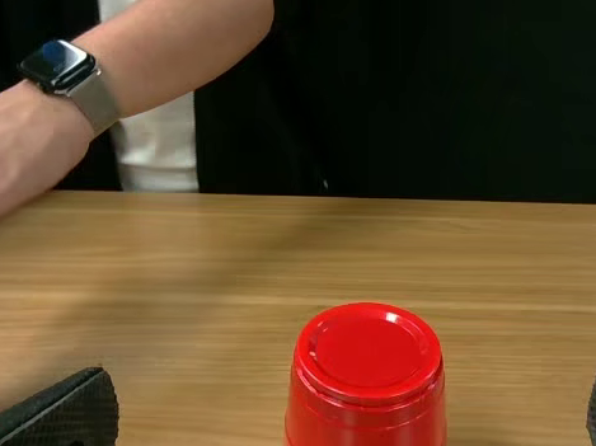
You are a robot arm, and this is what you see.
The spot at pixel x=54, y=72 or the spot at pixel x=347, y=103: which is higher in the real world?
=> spot at pixel x=54, y=72
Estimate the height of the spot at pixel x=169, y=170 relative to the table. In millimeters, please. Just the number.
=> 23
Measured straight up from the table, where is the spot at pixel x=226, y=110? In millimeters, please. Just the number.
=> 101
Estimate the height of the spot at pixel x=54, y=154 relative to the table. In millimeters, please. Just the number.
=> 154
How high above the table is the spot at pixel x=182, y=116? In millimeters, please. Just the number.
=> 94
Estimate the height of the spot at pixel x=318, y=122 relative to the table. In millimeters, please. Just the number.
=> 79
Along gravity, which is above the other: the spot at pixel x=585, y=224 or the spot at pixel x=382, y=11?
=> spot at pixel x=382, y=11
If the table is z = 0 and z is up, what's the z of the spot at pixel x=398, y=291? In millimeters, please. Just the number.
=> 0
